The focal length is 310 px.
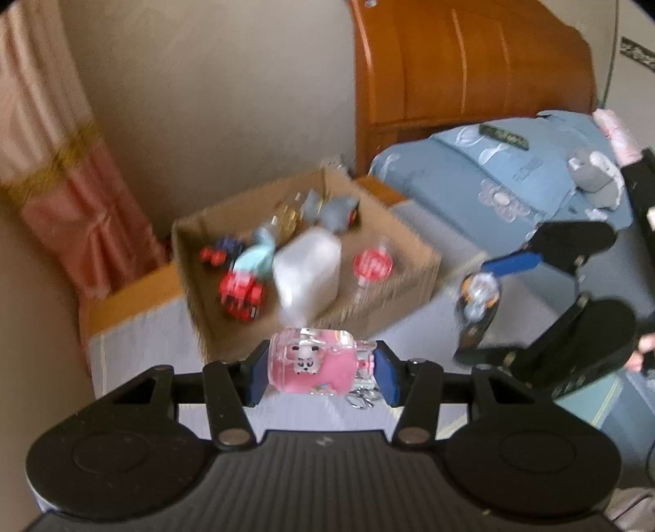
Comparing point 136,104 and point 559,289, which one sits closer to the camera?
point 559,289

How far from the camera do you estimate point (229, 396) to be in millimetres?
77

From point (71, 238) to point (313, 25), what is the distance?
836mm

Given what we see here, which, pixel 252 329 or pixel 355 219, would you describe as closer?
pixel 252 329

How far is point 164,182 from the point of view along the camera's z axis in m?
0.808

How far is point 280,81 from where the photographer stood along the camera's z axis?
2.481 ft

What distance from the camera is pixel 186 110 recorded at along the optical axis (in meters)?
0.697

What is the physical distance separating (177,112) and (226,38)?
0.816 ft

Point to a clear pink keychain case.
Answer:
[315, 362]

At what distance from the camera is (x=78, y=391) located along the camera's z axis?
45.4 centimetres

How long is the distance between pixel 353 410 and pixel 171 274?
31.6 cm

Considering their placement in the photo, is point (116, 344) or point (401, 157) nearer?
point (116, 344)

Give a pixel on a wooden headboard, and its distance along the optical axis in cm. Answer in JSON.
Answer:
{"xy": [471, 61], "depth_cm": 73.9}

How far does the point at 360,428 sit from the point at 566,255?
23.9cm

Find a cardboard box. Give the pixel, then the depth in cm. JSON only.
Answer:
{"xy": [414, 250], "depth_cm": 33.7}

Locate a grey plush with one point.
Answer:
(598, 176)

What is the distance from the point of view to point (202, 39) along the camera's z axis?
1.881 ft

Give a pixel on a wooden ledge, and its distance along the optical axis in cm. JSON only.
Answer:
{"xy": [135, 295], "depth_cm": 39.0}

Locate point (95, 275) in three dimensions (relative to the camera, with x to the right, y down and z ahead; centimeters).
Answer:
(-49.5, 0.2, 52.7)

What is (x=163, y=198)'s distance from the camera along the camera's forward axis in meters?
0.841

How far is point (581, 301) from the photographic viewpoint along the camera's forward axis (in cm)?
14.1

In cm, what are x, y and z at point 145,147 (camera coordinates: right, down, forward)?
(-50.8, -36.3, 70.8)

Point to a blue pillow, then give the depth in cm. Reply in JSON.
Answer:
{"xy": [512, 176], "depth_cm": 66.5}
